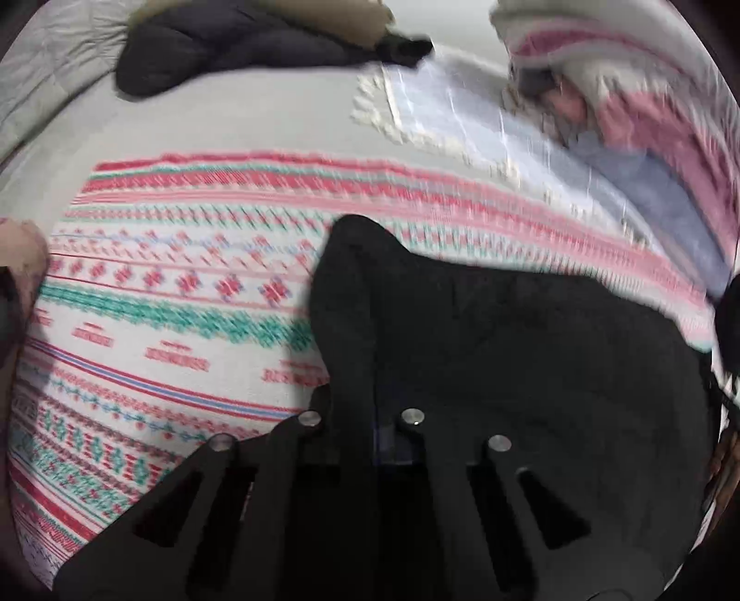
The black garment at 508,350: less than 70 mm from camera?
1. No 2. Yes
1
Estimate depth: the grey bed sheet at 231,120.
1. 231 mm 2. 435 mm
1
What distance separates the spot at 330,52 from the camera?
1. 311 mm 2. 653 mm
1
